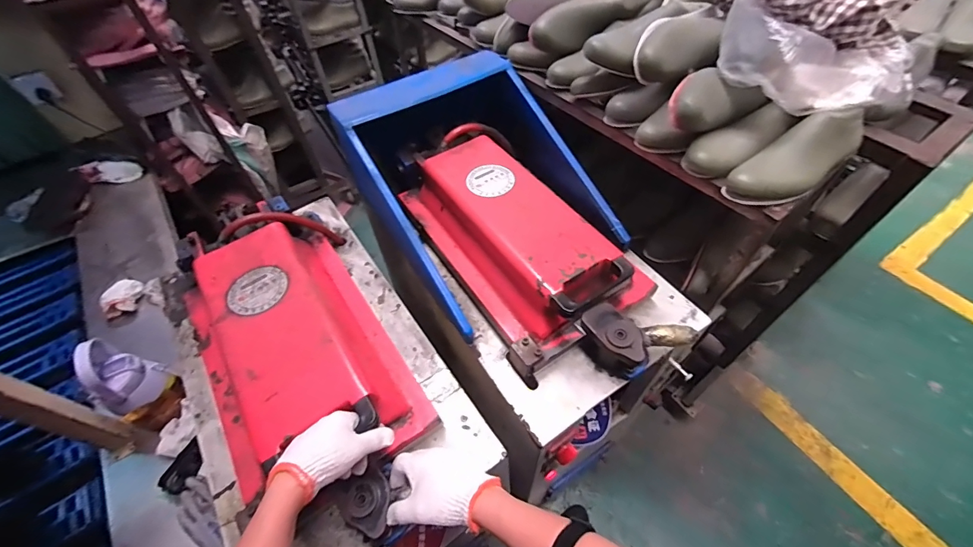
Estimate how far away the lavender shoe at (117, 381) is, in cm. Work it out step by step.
Opposite edges: (74, 349), (170, 386)
Physical span parallel to the image plane ~ 18.3 cm
Apparent span = sqrt((170 - 74)**2 + (386 - 349)**2) = 103 px
Focal length ~ 410 px
Depth = focal length * physical span / apparent span = 410 * 18.3 / 103 = 72.8 cm
